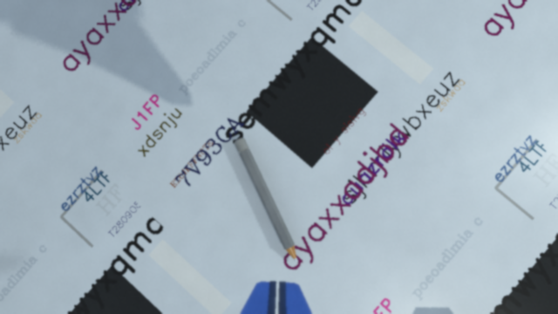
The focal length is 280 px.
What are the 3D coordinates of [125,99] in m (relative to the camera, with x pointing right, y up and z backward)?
(-0.115, 0.043, -0.208)

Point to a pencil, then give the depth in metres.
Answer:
(266, 197), 0.192 metres

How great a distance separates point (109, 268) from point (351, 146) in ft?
0.645

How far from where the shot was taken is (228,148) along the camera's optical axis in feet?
0.666

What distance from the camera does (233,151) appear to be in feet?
0.665

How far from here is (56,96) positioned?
0.688ft

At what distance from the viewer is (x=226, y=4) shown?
209mm

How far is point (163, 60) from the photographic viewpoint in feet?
0.683

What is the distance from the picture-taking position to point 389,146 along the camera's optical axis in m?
0.199

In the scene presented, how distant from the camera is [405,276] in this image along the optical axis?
19.4cm

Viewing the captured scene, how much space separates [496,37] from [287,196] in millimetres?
190

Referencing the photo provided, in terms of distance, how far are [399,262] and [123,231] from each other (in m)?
0.200

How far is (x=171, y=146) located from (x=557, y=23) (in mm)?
293

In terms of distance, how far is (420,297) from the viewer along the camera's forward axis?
0.193m

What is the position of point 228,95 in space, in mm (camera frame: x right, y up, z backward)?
(-37, 45, -205)
